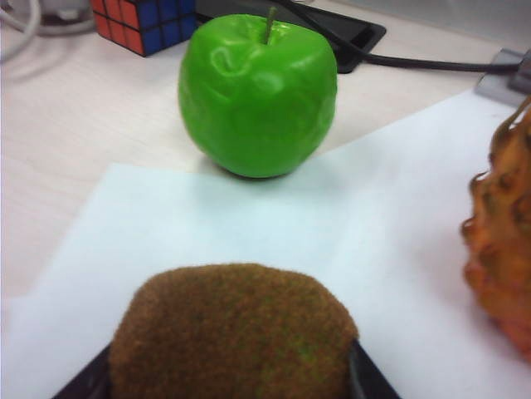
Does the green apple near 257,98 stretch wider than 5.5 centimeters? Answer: yes
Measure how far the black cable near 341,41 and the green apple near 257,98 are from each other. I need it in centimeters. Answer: About 18.4 centimeters, straight-line.
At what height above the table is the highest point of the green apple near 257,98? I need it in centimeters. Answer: It reaches 6.9 centimeters.
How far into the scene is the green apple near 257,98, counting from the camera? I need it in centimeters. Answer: 15.4 centimeters, roughly.
